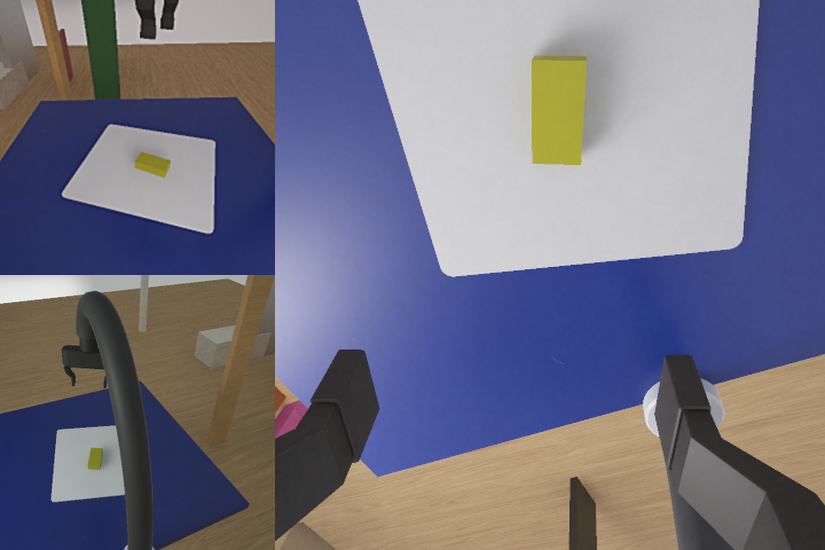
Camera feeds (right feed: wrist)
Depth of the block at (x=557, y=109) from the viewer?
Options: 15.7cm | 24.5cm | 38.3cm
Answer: 38.3cm
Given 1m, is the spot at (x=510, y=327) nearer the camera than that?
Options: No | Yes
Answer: Yes
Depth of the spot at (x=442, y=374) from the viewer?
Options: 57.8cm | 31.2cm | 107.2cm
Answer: 57.8cm
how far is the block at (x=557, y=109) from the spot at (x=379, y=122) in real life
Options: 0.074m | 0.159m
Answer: 0.159m
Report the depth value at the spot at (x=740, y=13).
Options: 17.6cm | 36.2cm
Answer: 36.2cm
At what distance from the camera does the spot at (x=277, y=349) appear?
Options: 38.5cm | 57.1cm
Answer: 57.1cm
